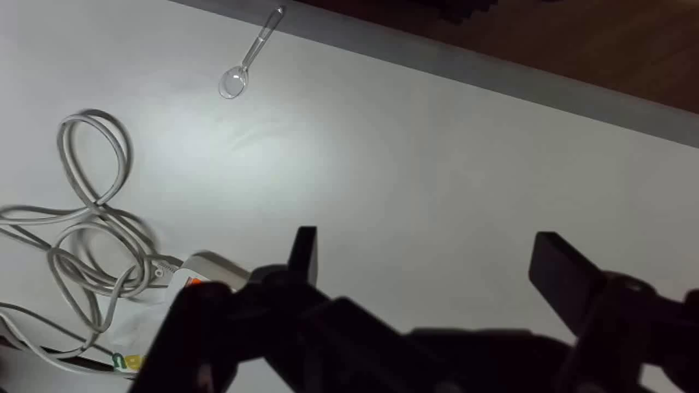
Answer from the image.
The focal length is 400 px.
the desk seen at <414, 180> depth (cm) = 49.7
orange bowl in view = False.
the spot at <646, 84> z-depth (cm) = 145.2
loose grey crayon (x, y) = Not in frame.
depth to the spot at <621, 21> (cm) = 137.4
